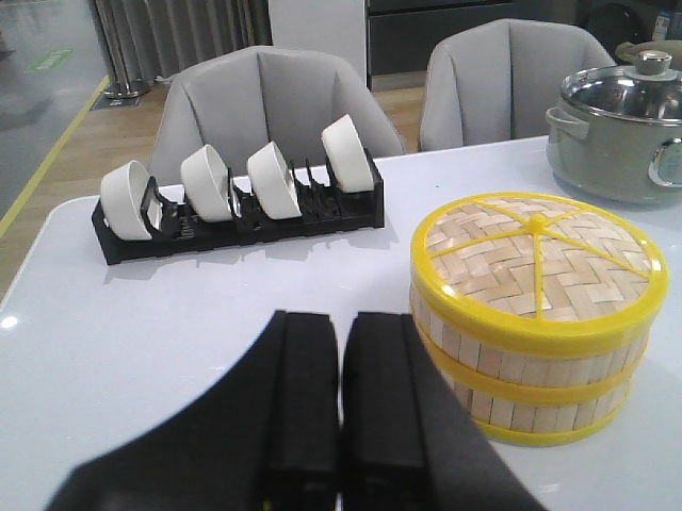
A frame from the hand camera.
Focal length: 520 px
How much distance separates the camera from the point at x=335, y=349?
9.9cm
i need the depth for the point at x=570, y=487
44.0cm
Checking: how far is the point at x=359, y=157 from my camera right now?
72.5cm
Does the point at x=578, y=42 or the point at x=433, y=270 sit farther from the camera?
The point at x=578, y=42
